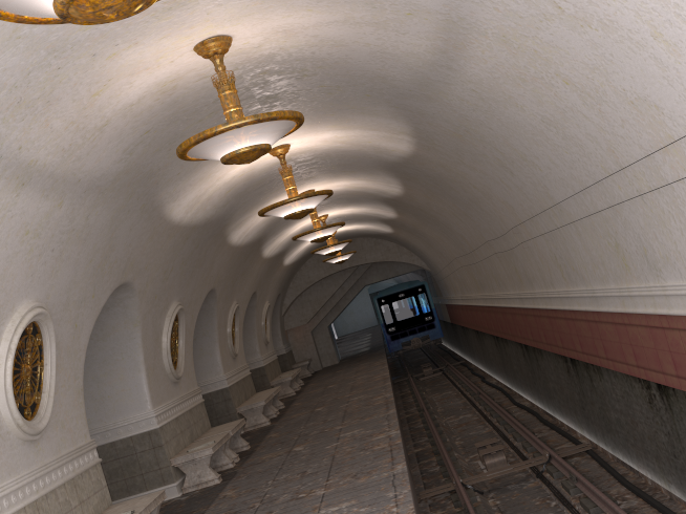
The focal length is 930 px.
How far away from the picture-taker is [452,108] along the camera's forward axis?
9137 millimetres

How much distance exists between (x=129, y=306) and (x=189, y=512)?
2790mm

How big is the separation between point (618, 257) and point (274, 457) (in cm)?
681

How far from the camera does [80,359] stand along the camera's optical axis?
9.87 meters

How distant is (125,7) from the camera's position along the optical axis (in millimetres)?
3456

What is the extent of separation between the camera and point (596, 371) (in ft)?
37.5

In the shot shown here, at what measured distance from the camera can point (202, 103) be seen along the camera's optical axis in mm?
8650

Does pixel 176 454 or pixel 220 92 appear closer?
pixel 220 92

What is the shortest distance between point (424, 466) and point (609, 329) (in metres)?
6.02

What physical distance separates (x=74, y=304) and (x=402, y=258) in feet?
72.6

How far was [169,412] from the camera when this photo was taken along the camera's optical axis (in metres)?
13.4

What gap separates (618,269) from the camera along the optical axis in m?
8.59

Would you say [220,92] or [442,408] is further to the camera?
[442,408]

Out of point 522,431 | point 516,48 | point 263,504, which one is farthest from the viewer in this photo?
point 522,431

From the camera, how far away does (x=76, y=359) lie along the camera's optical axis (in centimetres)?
974

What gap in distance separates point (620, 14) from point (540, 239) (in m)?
6.53

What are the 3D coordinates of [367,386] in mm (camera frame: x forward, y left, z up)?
(20496, -546, -2872)

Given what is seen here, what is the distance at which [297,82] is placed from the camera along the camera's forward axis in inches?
352

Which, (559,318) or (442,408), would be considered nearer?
(559,318)

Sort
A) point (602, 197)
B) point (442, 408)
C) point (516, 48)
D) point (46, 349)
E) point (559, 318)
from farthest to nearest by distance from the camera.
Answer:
point (442, 408), point (559, 318), point (46, 349), point (602, 197), point (516, 48)

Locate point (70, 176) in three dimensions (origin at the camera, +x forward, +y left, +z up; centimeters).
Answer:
(784, 228, 67)

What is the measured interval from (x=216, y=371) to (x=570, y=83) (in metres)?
13.2

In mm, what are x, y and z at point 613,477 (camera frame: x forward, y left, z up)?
(10775, -3163, -2585)
